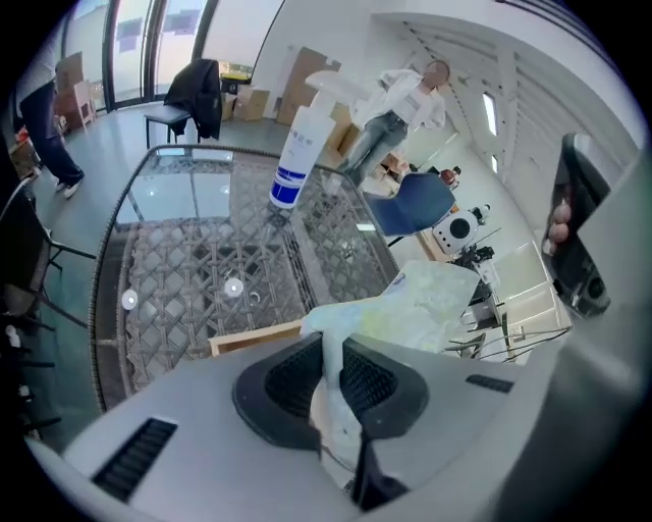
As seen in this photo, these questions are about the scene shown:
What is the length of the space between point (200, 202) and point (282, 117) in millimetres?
2724

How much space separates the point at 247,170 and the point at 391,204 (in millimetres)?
1062

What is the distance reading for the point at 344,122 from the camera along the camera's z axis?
7.797ft

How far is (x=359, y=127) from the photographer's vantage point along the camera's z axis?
95.70 inches

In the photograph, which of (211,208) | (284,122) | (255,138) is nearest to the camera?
(211,208)

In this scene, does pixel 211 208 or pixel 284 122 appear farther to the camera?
pixel 284 122

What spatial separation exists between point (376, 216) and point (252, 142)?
1.633m

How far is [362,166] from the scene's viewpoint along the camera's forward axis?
4.397 ft

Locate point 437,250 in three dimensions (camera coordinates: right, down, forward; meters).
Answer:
(1.017, -0.070, 1.187)

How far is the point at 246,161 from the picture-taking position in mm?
330

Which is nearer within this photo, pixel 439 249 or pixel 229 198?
pixel 229 198

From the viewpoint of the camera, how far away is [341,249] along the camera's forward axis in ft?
1.138

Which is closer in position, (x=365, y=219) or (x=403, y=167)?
(x=365, y=219)

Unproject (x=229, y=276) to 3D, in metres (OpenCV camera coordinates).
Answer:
(-0.142, 0.028, 0.211)

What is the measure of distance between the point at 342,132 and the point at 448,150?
3.897 metres

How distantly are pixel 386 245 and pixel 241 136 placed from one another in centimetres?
203.8

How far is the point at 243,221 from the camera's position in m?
0.262

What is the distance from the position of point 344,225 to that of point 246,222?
0.774 feet

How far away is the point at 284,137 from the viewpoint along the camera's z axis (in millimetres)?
1774

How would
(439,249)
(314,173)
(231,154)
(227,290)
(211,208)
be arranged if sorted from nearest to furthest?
1. (227,290)
2. (211,208)
3. (231,154)
4. (314,173)
5. (439,249)

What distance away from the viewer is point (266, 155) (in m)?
0.371

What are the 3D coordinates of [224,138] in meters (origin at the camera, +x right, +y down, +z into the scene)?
(-1.079, -1.312, 1.246)

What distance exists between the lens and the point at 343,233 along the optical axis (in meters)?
0.373
